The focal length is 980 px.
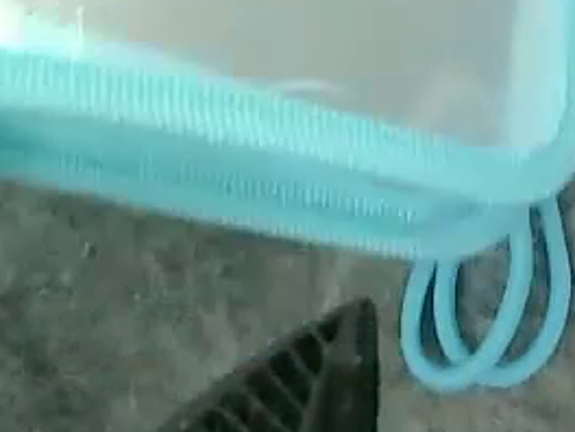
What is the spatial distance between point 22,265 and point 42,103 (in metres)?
0.107

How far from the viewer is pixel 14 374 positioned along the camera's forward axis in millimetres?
273

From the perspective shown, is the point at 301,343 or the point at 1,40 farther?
the point at 1,40

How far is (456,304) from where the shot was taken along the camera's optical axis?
0.861ft

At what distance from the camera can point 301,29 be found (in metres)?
0.195

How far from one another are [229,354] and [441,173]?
11.1 centimetres

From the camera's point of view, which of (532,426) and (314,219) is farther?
(532,426)

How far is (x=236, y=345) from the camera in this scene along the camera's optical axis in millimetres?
267

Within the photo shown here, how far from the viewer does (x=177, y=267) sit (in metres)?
0.267

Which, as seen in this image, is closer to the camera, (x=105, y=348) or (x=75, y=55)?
(x=75, y=55)

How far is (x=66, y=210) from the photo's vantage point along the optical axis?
269mm

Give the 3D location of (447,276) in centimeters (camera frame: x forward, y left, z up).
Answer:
(25.9, -4.2, -1.6)

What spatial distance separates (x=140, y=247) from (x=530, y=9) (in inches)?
4.83

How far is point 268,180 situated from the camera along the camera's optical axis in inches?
7.58

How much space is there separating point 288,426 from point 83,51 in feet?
0.300

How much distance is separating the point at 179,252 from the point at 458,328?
76mm

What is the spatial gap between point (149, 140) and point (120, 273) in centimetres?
9.4

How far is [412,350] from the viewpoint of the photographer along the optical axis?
260mm

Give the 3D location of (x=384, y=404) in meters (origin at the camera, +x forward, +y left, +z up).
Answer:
(0.264, -0.026, -0.050)

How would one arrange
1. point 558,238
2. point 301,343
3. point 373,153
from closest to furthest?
1. point 301,343
2. point 373,153
3. point 558,238

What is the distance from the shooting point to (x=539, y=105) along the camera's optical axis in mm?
188

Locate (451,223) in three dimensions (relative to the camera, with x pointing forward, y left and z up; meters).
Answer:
(0.199, -0.033, -0.002)

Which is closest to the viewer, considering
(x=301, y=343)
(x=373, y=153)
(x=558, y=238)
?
(x=301, y=343)
